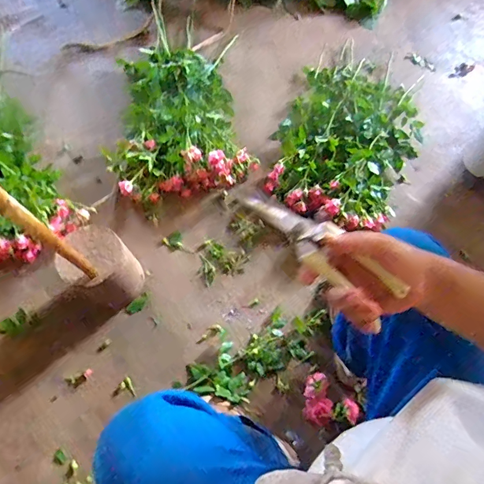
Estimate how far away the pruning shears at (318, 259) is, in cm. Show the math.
Opposite edges: (235, 195), (408, 292)
Physical span parallel to the image plane ≈ 19.0 cm
Span in the image = √((408 - 235)² + (292 - 195)²) = 198 px
Focal length ≈ 400 px
Distance = focal length × physical span / span in the image = 400 × 19.0 / 198 = 38.4 cm
